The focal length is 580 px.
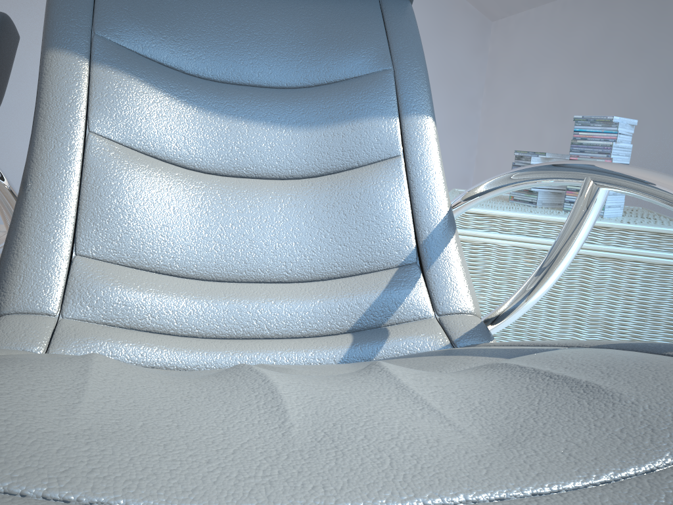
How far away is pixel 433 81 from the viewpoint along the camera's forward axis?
3802mm

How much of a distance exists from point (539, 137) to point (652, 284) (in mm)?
1870

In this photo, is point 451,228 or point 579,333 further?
point 579,333

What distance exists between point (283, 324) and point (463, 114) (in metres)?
3.34

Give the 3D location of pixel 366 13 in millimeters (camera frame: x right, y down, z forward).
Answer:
(62, -491, 1199)

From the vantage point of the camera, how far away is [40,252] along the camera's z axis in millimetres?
781

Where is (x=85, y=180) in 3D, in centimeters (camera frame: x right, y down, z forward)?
(-37, -11, 85)

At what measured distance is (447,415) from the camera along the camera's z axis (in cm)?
37

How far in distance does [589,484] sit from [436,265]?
651mm

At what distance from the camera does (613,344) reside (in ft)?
1.83

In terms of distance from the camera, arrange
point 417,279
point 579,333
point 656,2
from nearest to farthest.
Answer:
point 417,279 < point 579,333 < point 656,2

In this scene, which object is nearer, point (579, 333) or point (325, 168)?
point (325, 168)

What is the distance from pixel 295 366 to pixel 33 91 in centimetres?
321

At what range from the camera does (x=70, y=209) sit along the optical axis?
825 millimetres

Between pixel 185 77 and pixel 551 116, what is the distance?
2.63 meters

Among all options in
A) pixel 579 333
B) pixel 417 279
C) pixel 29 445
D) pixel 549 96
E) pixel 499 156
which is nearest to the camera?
pixel 29 445

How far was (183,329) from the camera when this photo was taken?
814mm

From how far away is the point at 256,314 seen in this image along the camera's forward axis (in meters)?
0.85

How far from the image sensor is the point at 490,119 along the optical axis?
381cm

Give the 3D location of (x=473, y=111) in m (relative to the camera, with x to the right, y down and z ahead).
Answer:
(0.92, -0.95, 3.91)

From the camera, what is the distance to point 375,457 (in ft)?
0.99

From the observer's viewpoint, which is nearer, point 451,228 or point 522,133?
point 451,228

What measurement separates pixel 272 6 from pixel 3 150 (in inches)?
107
